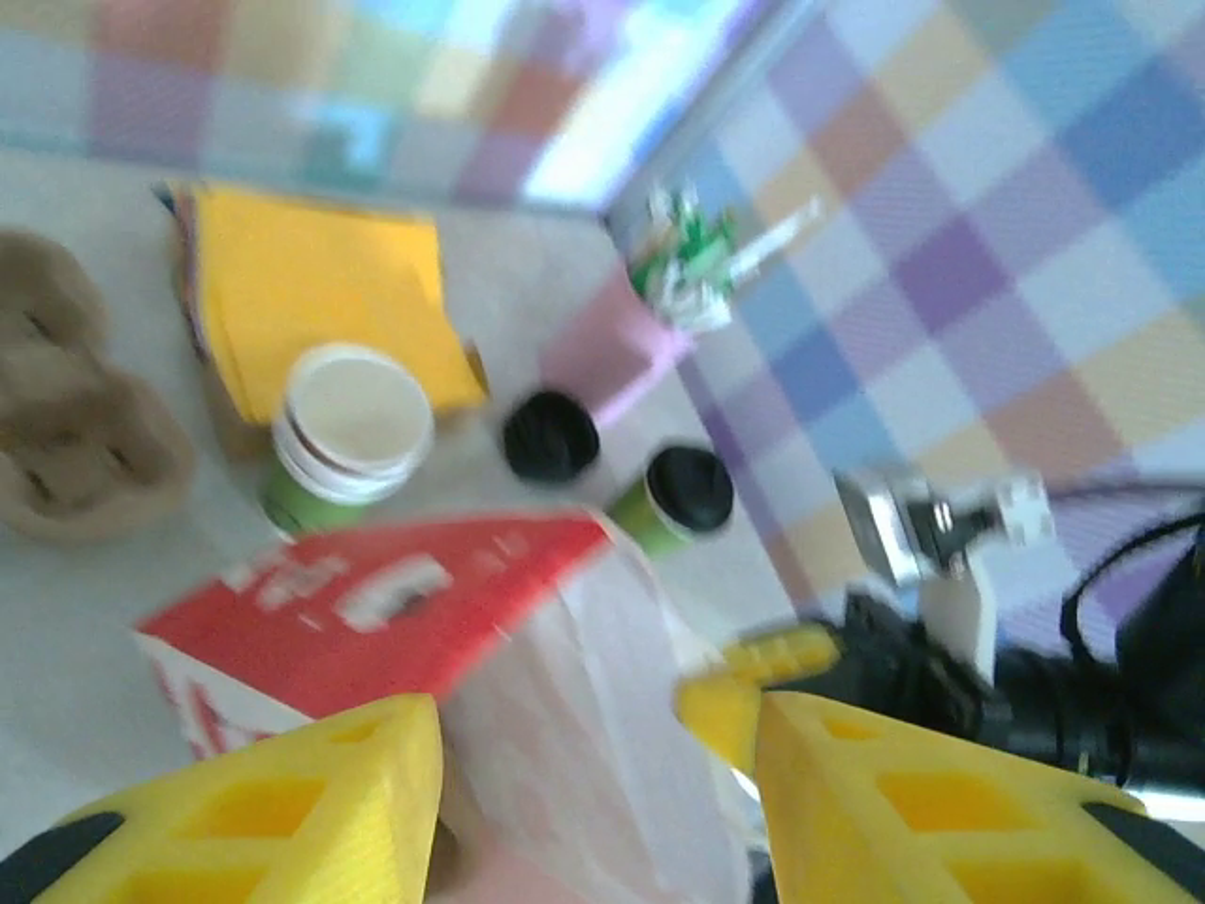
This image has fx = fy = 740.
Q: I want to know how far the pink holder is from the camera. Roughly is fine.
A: Around 69cm
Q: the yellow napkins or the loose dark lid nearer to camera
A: The yellow napkins
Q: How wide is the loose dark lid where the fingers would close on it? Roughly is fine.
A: Around 9cm
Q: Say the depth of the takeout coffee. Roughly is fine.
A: Around 61cm
